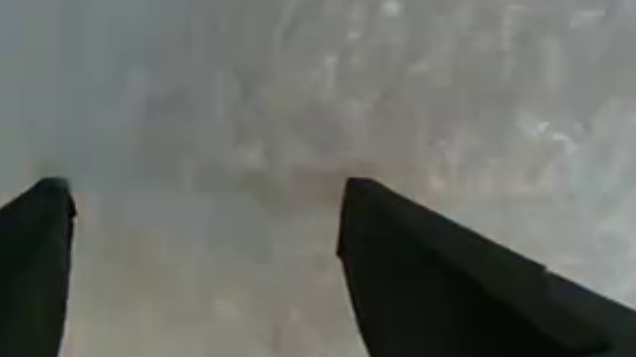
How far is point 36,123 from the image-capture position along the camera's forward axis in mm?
108

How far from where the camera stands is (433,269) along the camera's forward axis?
0.09 meters

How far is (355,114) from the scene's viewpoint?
11.7 centimetres

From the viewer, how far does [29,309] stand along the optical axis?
7.8 cm

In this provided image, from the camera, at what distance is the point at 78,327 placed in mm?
126

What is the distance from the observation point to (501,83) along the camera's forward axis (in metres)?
0.12

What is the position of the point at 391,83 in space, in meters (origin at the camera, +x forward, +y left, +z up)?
(0.116, -0.011, 0.015)

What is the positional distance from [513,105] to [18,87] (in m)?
0.08

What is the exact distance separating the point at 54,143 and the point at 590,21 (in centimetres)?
8.4

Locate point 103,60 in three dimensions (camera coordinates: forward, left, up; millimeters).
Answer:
(106, 33, 18)

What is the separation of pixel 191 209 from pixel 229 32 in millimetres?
31

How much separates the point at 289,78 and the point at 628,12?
0.05 m

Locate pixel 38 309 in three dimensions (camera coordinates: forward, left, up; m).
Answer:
(0.081, 0.032, -0.016)

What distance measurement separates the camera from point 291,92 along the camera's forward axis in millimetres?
113

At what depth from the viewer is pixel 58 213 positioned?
89mm

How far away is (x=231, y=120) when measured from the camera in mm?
114

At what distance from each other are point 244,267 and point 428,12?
0.05m

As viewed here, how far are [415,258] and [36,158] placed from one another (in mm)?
61
